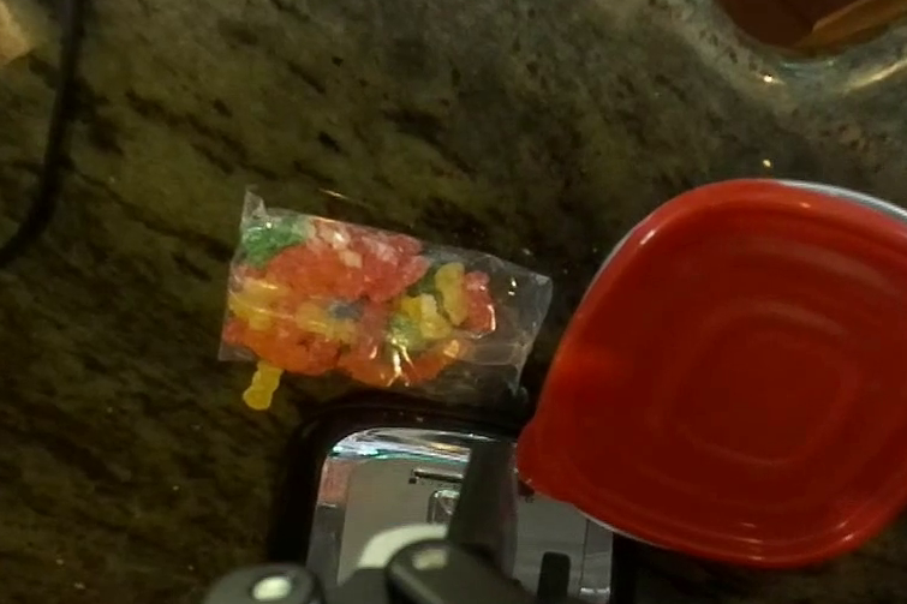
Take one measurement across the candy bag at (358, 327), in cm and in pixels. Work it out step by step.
Real span ~ 13.3 cm
Endpoints: (226, 292), (520, 371)
Span in pixels = sqrt((520 - 226)**2 + (371 - 292)**2) = 304 px
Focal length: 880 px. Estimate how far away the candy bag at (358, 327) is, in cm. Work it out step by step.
Distance from the camera = focal length * real span / span in pixels = 880 * 13.3 / 304 = 38.5 cm
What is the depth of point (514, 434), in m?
0.410
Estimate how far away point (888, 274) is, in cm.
29.5
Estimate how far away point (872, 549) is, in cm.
51.0
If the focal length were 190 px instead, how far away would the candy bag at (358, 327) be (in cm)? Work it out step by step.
Distance from the camera = focal length * real span / span in pixels = 190 * 13.3 / 304 = 8.3 cm
